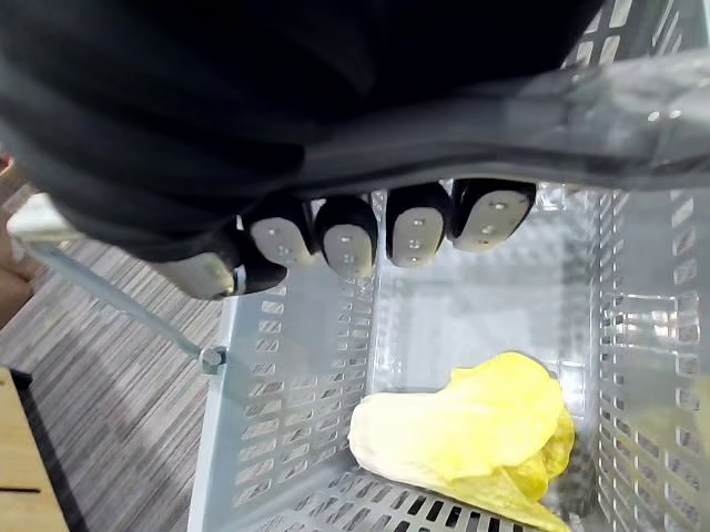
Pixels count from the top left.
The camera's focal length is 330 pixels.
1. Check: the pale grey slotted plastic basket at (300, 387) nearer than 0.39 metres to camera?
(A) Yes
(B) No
A
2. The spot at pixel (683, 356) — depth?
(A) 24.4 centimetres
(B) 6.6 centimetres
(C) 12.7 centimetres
C
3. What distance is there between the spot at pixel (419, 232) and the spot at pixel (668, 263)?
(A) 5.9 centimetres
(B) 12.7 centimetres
B
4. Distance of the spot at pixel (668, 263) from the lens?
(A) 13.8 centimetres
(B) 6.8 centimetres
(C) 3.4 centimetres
A
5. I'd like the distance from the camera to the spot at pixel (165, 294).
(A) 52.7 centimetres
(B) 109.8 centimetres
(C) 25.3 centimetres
B
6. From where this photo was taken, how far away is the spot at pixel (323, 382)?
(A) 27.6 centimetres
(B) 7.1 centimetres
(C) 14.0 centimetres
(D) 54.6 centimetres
A
